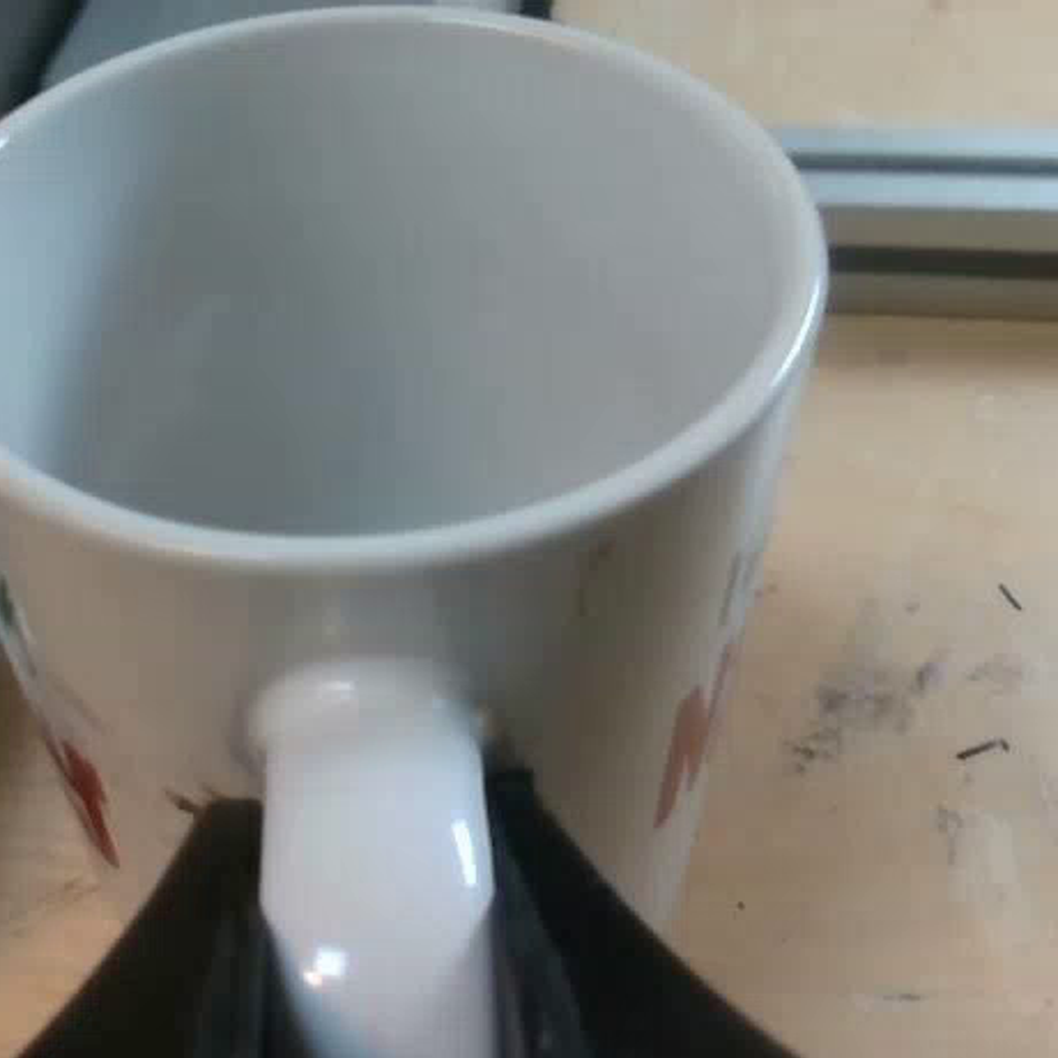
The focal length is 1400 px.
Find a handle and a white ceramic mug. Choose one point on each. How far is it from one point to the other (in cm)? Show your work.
Handle: pixel (376, 845), depth ≈ 10.0 cm
White ceramic mug: pixel (355, 350), depth ≈ 18.2 cm
Gap across the image ≈ 4.8 cm
Depth gap = 18.2 - 10.0 = 8.2 cm
Total distance = √(gap across the image² + depth gap²) = √(4.8² + 8.2²) = 9.5 cm
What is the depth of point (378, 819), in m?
0.101
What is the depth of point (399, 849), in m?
0.099
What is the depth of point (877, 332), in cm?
32.9
